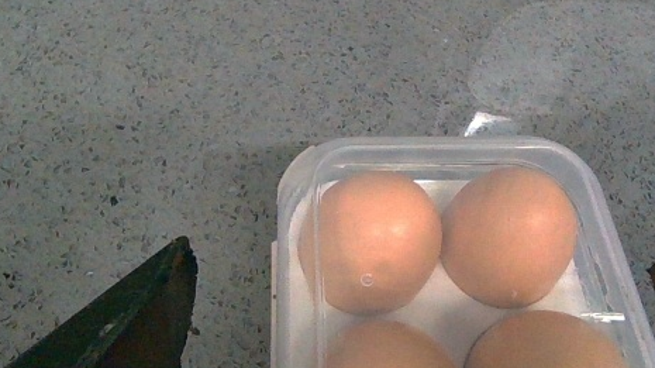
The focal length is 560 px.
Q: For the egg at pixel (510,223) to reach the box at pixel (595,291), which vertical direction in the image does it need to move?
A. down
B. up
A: A.
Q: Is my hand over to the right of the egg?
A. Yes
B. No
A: B.
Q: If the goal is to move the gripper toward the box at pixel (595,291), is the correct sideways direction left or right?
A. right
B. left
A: A.
